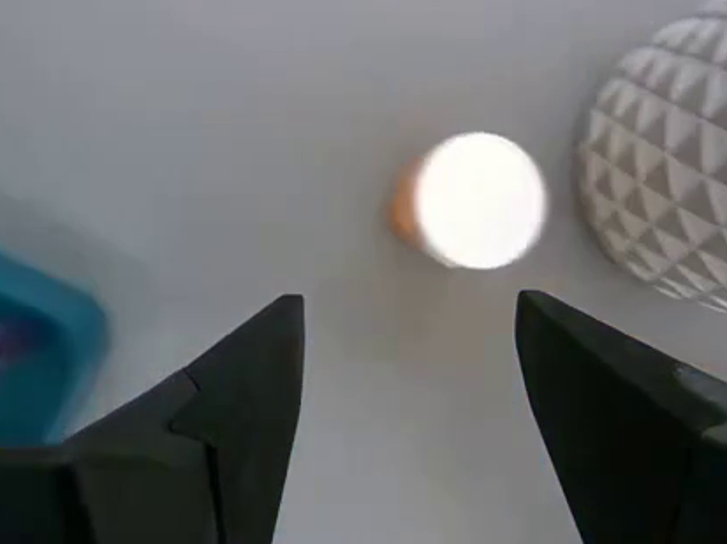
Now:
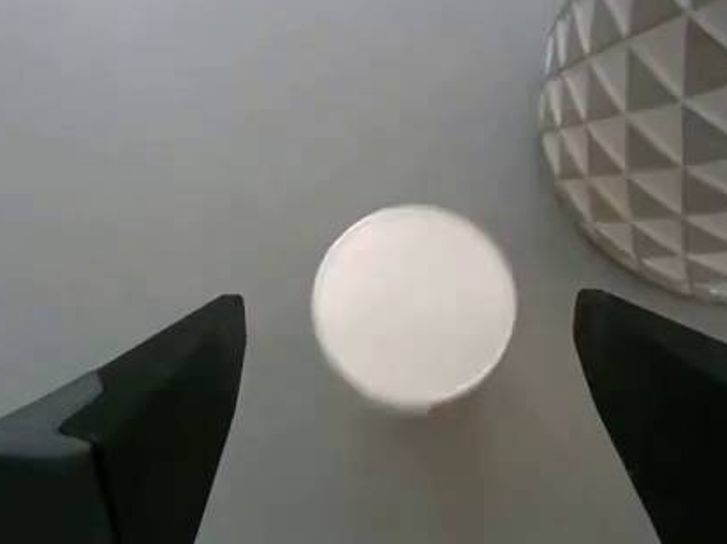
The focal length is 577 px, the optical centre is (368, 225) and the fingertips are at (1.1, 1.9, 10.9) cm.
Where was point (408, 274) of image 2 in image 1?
[485, 183]
